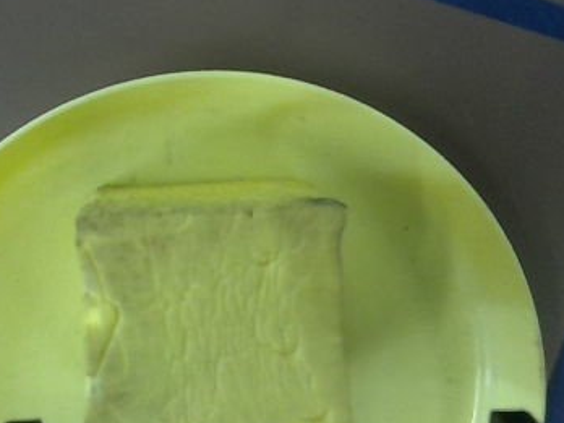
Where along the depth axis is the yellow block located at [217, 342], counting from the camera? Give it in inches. 7.2 in.
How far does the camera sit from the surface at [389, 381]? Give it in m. 0.235 m.
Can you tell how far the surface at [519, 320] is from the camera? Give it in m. 0.228 m.
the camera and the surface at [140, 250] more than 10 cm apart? Yep.
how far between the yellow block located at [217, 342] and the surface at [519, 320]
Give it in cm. 9.5 cm.
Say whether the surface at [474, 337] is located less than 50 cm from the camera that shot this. Yep.
